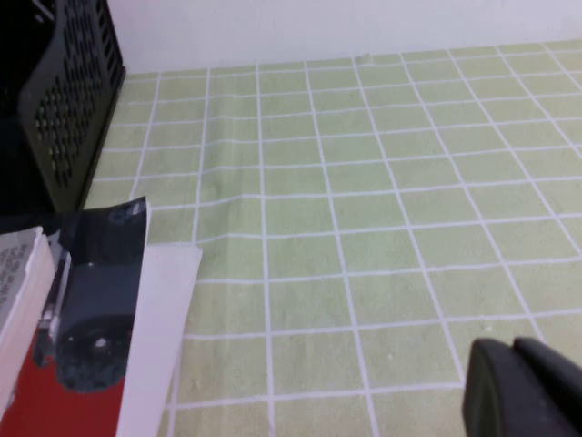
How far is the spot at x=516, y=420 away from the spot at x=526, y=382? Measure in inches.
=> 0.5 in
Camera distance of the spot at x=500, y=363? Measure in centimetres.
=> 9.9 cm
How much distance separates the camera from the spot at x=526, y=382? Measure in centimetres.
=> 9.3 cm
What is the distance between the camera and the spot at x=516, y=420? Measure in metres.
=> 0.082 m
